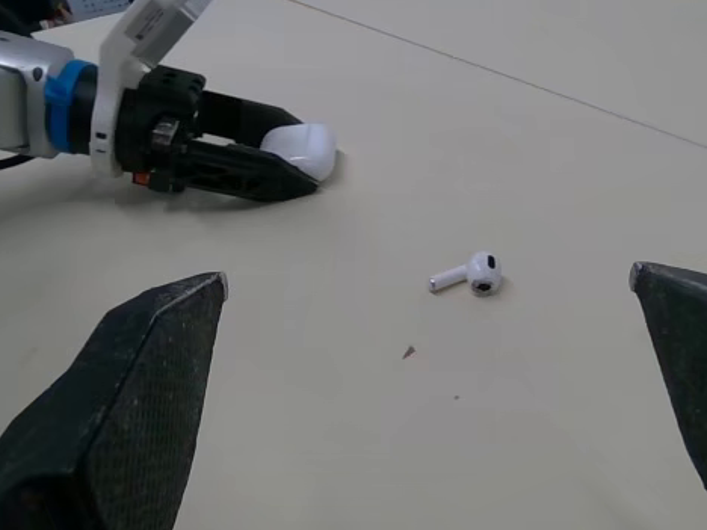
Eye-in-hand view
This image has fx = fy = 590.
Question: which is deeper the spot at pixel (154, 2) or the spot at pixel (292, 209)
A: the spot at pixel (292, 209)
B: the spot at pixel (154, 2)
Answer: A

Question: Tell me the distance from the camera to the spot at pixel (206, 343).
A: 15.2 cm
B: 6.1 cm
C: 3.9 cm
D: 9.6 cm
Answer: D

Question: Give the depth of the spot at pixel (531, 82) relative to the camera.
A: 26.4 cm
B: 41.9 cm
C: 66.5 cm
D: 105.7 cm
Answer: B

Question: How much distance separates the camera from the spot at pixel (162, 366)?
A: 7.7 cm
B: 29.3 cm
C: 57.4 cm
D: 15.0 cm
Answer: A

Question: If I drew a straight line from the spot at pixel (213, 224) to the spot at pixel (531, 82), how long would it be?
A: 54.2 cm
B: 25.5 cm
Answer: B

